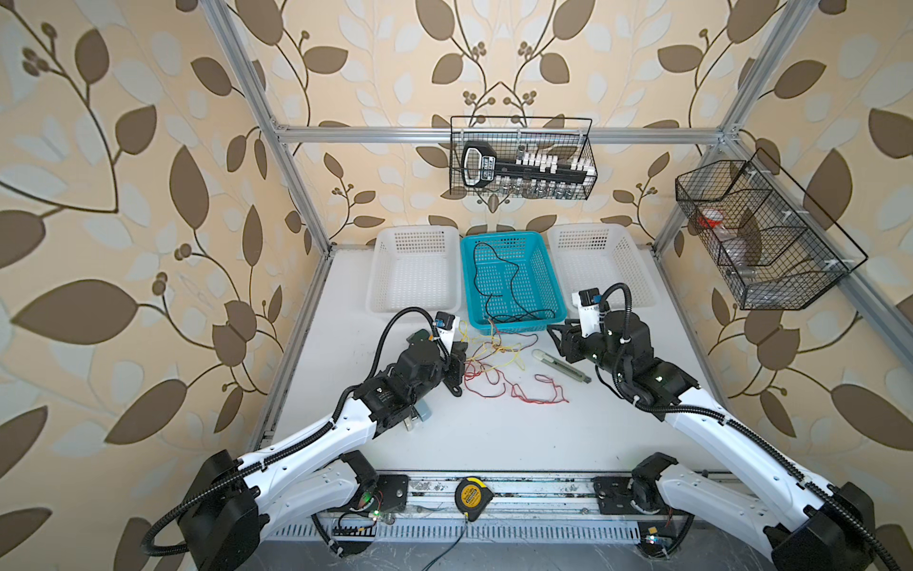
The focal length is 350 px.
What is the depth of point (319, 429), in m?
0.50
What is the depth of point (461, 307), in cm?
94.2
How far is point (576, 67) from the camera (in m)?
0.82
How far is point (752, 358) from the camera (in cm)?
86.4
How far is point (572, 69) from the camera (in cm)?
82.3
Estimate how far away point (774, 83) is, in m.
0.80
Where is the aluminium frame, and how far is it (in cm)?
(889, 308), 56.0 cm
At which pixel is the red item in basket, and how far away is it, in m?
(713, 218), 0.819 m
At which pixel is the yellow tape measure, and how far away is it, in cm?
(471, 494), 72.5 cm
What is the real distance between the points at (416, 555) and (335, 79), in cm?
106.1
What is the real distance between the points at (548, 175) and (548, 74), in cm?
23.9
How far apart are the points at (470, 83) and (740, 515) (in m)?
0.96
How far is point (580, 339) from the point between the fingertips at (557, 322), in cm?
10.4
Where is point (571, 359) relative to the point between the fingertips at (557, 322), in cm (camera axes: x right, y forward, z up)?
0.7, -9.1, -6.2
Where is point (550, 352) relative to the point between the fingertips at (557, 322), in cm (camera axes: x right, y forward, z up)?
2.8, 18.2, -10.2
